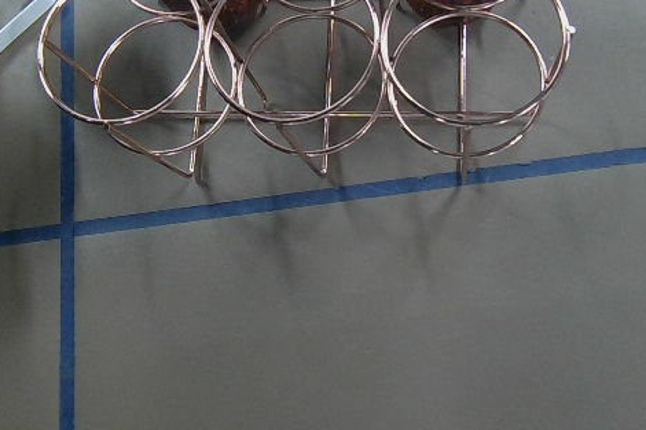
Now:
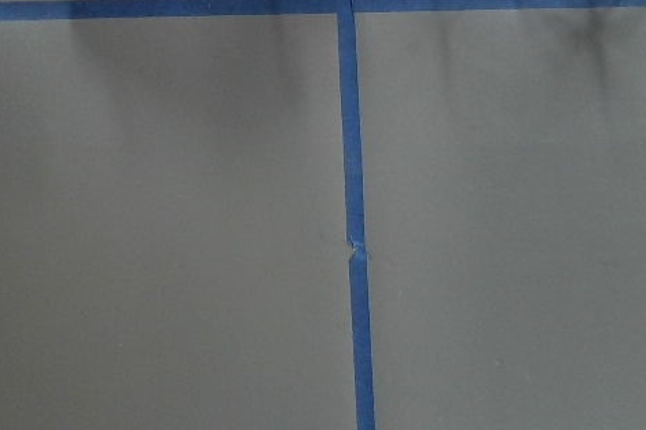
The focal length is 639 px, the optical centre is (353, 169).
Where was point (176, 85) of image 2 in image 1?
out of view
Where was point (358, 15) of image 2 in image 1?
[77, 239]
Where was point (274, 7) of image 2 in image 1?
[12, 239]
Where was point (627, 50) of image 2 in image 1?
[312, 245]
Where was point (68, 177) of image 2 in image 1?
out of view
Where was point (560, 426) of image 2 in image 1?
out of view
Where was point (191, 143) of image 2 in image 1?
out of view
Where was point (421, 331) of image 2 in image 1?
out of view
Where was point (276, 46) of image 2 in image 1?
[12, 270]
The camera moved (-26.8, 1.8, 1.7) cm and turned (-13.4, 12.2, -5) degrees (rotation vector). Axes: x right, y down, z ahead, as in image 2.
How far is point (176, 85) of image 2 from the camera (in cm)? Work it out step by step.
In image 1: out of view, so can't triangulate
Depth by eye ~ 34.3 cm
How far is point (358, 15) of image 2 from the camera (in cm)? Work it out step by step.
In image 1: (77, 239)
Lens distortion: small
Corrected for the turn = (77, 239) rotated by (13.4, -12.2, 5) degrees = (-106, 53)
Parallax in x = -106 - 358 = -464 px
Pixels from centre = -106 - 353 = -459 px
Depth = (focal length * move right - pixels from centre * move ahead) / parallax = (639 * (-26.8) - (-459) * 1.7) / (-464) = (-17125.2 - (-780.3)) / (-464) = -16344.9 / (-464) = 35.2 cm
